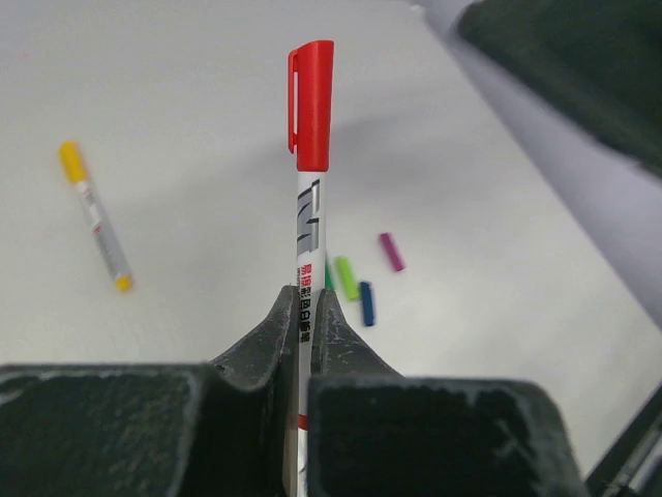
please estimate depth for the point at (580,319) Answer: 49.4 centimetres
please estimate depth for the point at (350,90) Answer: 53.2 centimetres
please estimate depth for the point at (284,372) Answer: 7.9 centimetres
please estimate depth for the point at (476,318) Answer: 43.0 centimetres
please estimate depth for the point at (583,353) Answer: 46.8 centimetres
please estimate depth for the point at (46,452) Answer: 3.0 centimetres
